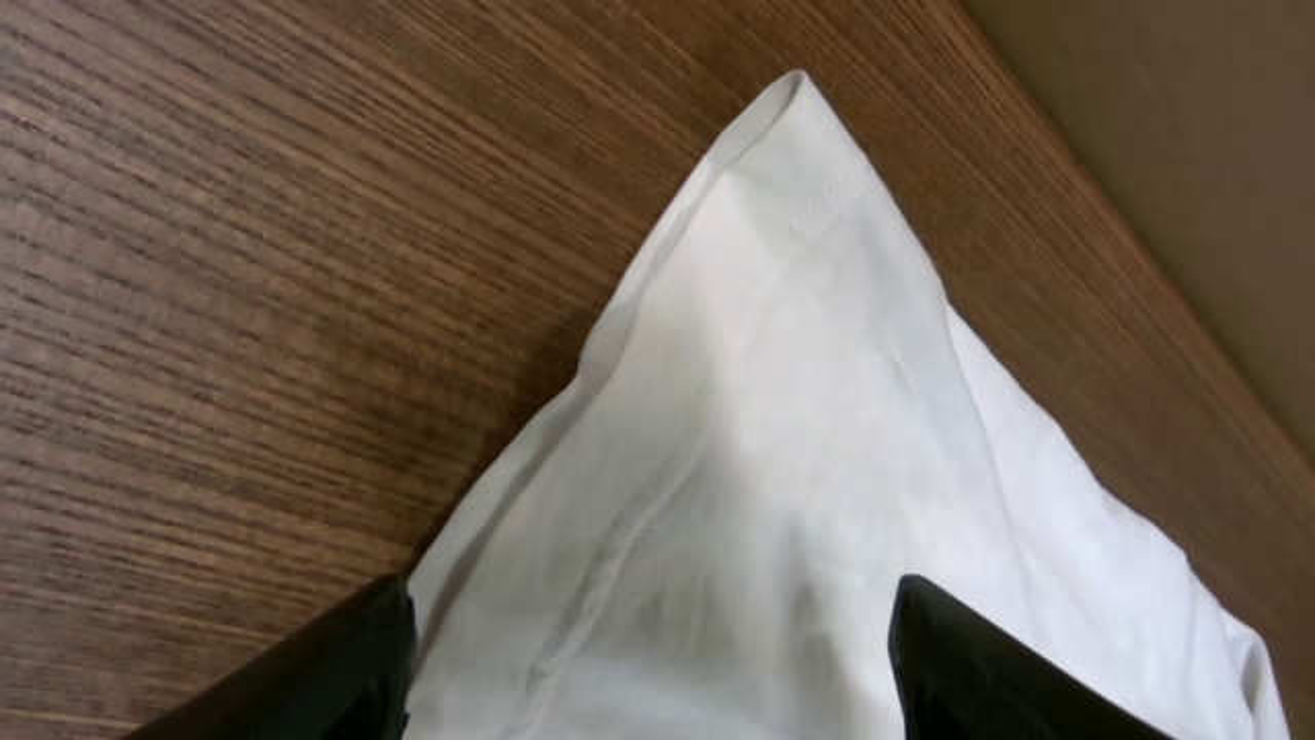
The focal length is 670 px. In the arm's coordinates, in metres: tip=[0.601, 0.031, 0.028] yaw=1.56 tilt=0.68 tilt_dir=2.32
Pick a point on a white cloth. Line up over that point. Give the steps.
White cloth: pixel (792, 449)
Where the gripper would land: (559, 548)
Gap right in the picture: about 0.055 m
Gap up in the picture: about 0.017 m
Picture right, in the arm's axes = (cos(yaw), sin(yaw)) = (cos(1.56), sin(1.56)) = (0.011, 1.000)
Picture up, in the arm's axes = (-sin(yaw), cos(yaw)) = (-1.000, 0.011)
Move = gap right * picture right + gap up * picture up = 0.055 * (0.011, 1.000) + 0.017 * (-1.000, 0.011) = (-0.016, 0.055) m
Goal = tip + move = (0.601, 0.031) + (-0.016, 0.055) = (0.585, 0.086) m
Length of the move = sqrt((-0.016)^2 + 0.055^2) = 0.057 m
Lined up already (within 0.02 m)? 0.057 >= 0.02, so no
